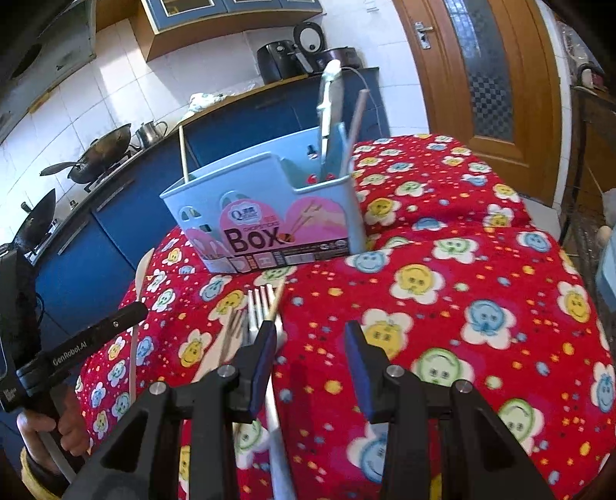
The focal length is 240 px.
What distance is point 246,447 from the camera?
4.31 inches

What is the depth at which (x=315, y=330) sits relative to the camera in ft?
0.523

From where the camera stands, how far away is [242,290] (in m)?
0.216

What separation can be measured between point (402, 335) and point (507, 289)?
8.8cm

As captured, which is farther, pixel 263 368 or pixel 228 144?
pixel 228 144

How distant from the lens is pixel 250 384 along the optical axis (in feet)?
0.243

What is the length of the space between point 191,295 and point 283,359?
15.1cm

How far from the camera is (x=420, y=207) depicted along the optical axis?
0.732ft

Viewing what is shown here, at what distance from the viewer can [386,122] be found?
4.210 ft

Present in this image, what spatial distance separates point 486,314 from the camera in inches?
4.69

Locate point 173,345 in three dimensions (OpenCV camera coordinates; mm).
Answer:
(-133, 77, 197)

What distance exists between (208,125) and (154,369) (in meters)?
0.754

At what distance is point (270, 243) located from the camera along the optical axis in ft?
0.692

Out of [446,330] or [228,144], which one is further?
[228,144]

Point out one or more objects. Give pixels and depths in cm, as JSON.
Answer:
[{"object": "forks", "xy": [258, 304], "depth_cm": 17.9}, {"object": "knife", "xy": [329, 104], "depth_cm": 17.1}, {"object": "box", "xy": [266, 208], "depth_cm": 18.7}]

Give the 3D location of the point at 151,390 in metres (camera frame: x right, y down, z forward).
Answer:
(-0.056, 0.044, 0.061)

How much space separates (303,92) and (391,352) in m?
1.071

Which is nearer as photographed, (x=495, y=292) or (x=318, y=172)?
(x=495, y=292)
